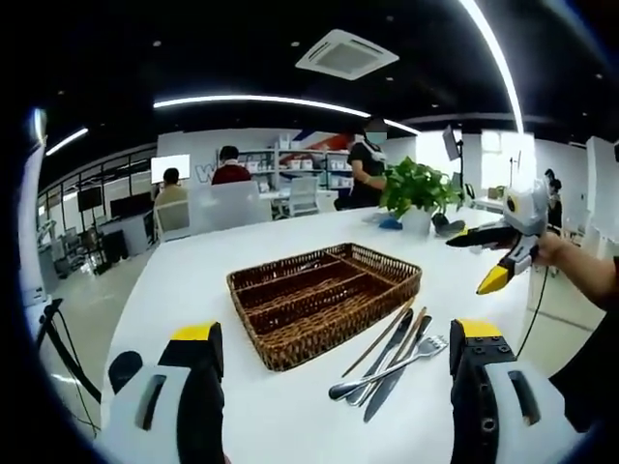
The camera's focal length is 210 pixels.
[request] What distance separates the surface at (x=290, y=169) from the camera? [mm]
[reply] By my estimate, the surface at (x=290, y=169) is 4492 mm from the camera.
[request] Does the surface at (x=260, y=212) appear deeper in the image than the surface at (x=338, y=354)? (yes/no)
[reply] yes
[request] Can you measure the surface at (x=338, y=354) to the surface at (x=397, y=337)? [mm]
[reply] Measured in 3D, the distance from the surface at (x=338, y=354) to the surface at (x=397, y=337) is 95 mm.
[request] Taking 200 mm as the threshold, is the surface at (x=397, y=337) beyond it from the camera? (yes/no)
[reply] yes
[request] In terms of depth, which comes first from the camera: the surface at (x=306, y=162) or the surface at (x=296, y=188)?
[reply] For the surface at (x=306, y=162) versus the surface at (x=296, y=188), closer to the camera is the surface at (x=296, y=188).
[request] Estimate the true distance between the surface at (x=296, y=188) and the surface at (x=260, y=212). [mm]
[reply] The 3D distance between the surface at (x=296, y=188) and the surface at (x=260, y=212) comes to 1626 mm.
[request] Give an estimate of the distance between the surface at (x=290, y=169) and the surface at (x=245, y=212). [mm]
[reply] The distance from the surface at (x=290, y=169) to the surface at (x=245, y=212) is 3675 mm.
